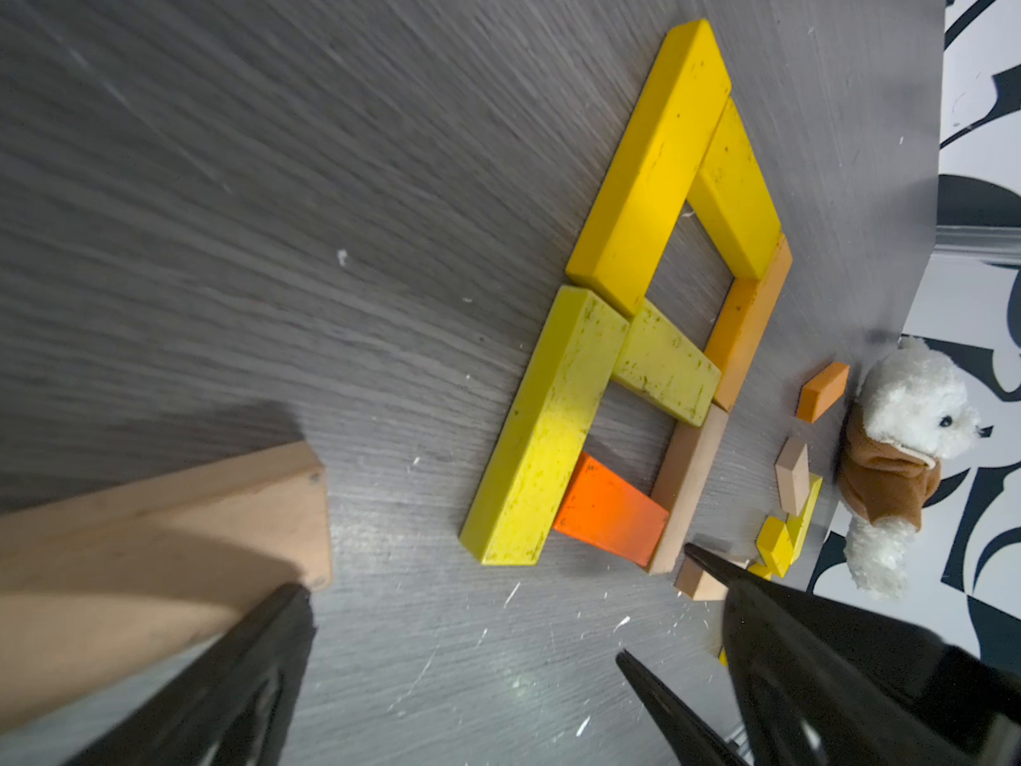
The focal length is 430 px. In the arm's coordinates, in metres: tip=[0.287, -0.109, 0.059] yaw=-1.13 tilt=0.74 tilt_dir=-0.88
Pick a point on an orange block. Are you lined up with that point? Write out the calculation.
Orange block: at (611, 517)
Where the gripper would land if lowered straight down: (405, 515)
Gap right in the image ≈ 0.083 m
Gap up in the image ≈ -0.032 m
Image right, in the arm's axes = (cos(yaw), sin(yaw)) = (cos(-1.13), sin(-1.13)) = (0.427, -0.904)
Image up, in the arm's axes = (-sin(yaw), cos(yaw)) = (0.904, 0.427)
Move = gap right * image right + gap up * image up = 0.083 * (0.427, -0.904) + (-0.032) * (0.904, 0.427) = (0.007, -0.089) m
Goal = tip + move = (0.287, -0.109) + (0.007, -0.089) = (0.294, -0.198) m
Distance to move = sqrt(0.007^2 + (-0.089)^2) = 0.089 m
Lined up (within 0.02 m)? 0.089 >= 0.02, so no
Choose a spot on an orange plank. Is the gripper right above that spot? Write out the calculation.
Orange plank: at (752, 299)
Where the gripper would land if lowered straight down: (405, 515)
Gap right in the image ≈ 0.193 m
Gap up in the image ≈ 0.043 m
Image right, in the arm's axes = (cos(yaw), sin(yaw)) = (cos(-1.13), sin(-1.13)) = (0.427, -0.904)
Image up, in the arm's axes = (-sin(yaw), cos(yaw)) = (0.904, 0.427)
Move = gap right * image right + gap up * image up = 0.193 * (0.427, -0.904) + 0.043 * (0.904, 0.427) = (0.121, -0.156) m
Goal = tip + move = (0.287, -0.109) + (0.121, -0.156) = (0.408, -0.265) m
Distance to move = sqrt(0.121^2 + (-0.156)^2) = 0.197 m
Lined up (within 0.02 m)? 0.197 >= 0.02, so no
